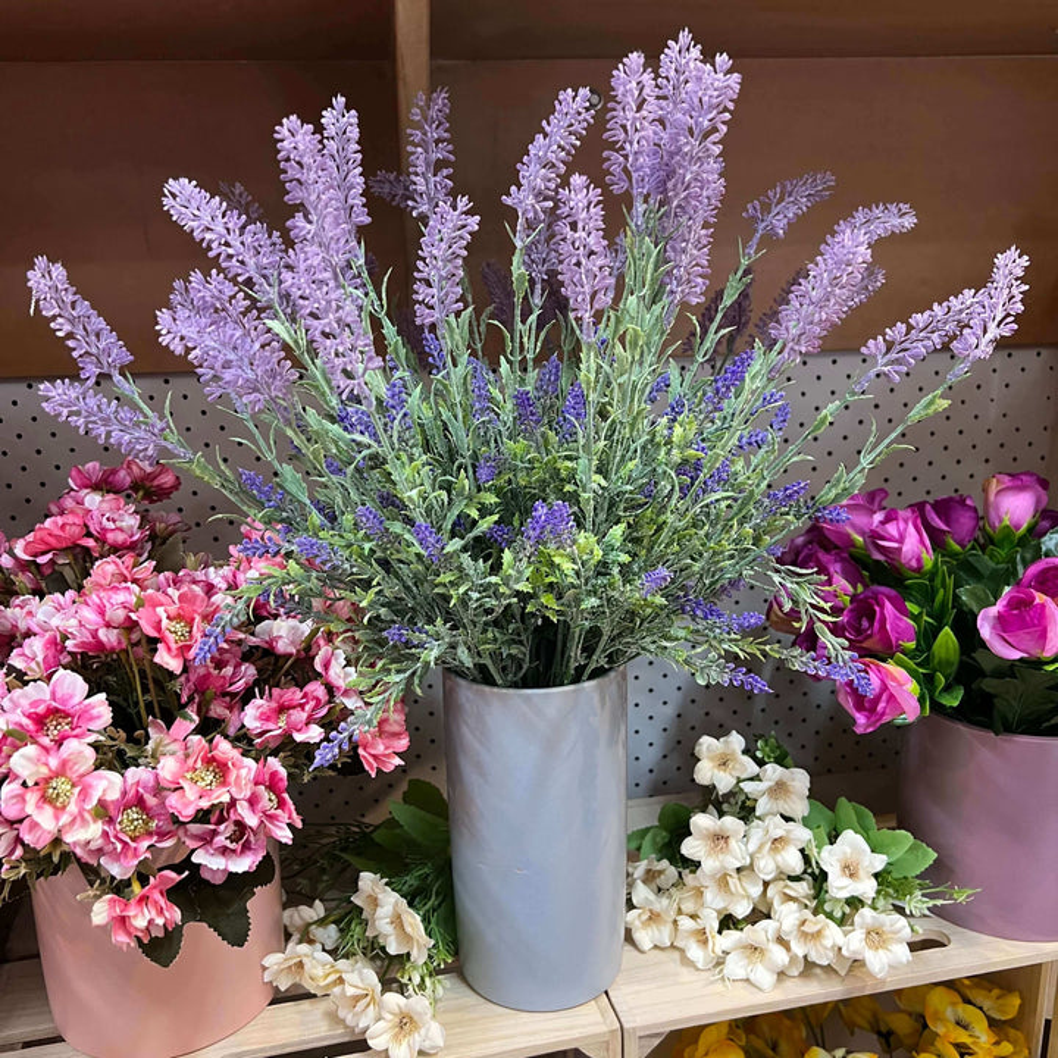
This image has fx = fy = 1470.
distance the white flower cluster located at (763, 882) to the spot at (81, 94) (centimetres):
71.3
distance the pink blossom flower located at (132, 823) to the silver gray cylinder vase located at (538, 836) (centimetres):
23.9
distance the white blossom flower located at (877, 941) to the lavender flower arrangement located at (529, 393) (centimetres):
44.0
